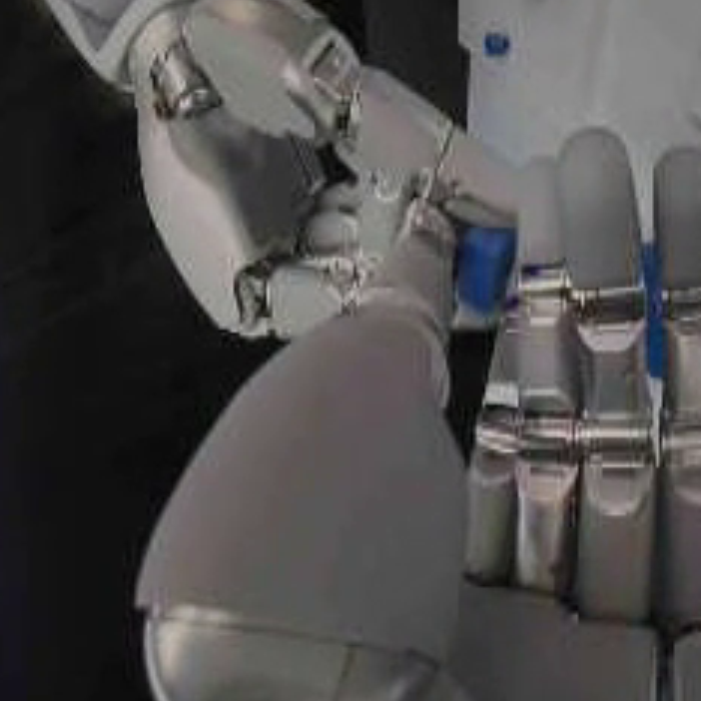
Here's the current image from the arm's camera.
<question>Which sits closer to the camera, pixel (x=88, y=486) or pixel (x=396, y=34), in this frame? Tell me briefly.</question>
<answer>Pixel (x=396, y=34).</answer>
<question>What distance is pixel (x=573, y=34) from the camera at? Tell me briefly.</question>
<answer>Estimated at 0.163 m.</answer>
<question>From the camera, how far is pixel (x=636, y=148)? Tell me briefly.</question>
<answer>Looks like 0.155 m.</answer>
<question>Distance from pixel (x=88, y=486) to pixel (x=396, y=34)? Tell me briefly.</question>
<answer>Approximately 0.842 m.</answer>
